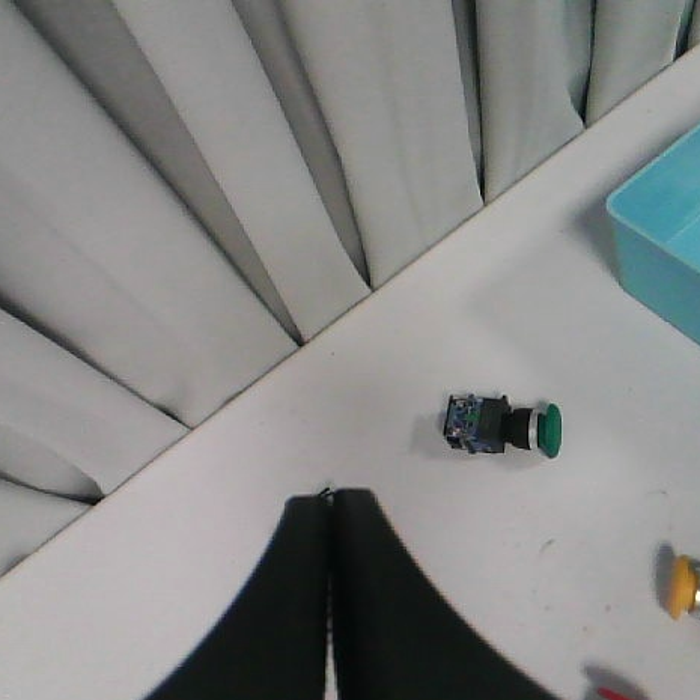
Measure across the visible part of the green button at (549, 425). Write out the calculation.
Actual size ≈ 3.5 cm
Endpoints: (549, 405), (549, 456)
Size in the image = 456 − 405 = 51 px
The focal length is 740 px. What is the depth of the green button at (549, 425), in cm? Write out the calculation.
Depth = focal length × actual size ÷ size in the image = 740 × 3.5 ÷ 51 = 50.8 cm
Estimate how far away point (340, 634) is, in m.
0.092
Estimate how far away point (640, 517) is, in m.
0.492
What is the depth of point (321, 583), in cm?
8.4
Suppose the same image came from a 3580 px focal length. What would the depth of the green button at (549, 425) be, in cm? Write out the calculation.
Depth = focal length × actual size ÷ size in the image = 3580 × 3.5 ÷ 51 = 245.7 cm
